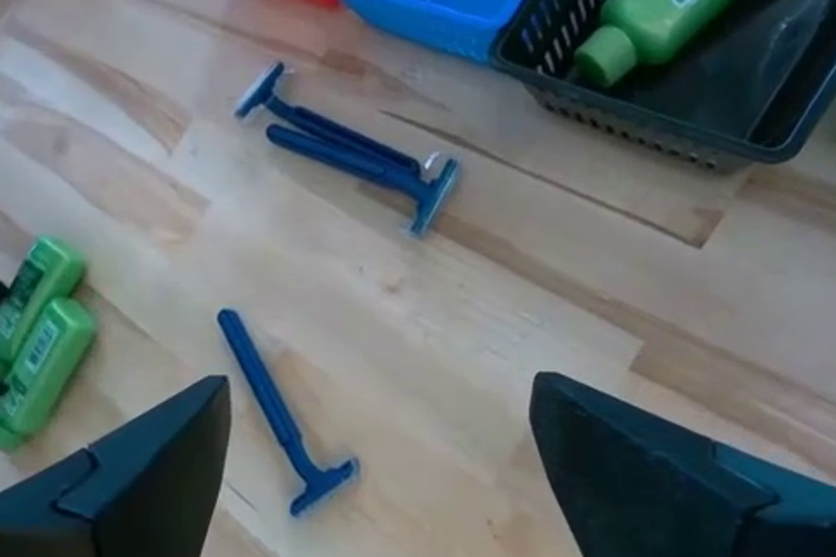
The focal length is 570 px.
[INFO] width of the green bottle located at 56,346 in scene (centimetres): 3
[INFO] direct distance the black basket located at 611,113–the green bottle located at 56,346 (centimetres): 31
